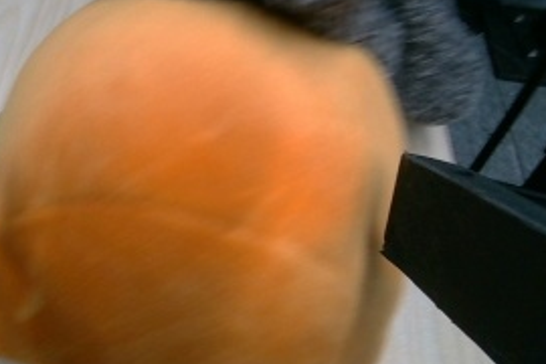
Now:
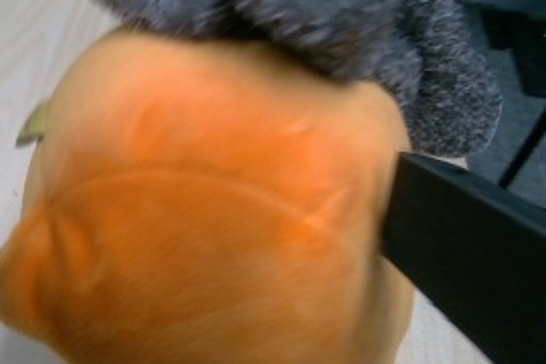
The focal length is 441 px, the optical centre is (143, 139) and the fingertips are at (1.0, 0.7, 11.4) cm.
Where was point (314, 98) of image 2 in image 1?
[306, 58]
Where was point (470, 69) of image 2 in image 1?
[452, 37]
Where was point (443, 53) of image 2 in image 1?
[426, 23]
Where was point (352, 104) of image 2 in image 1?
[344, 69]
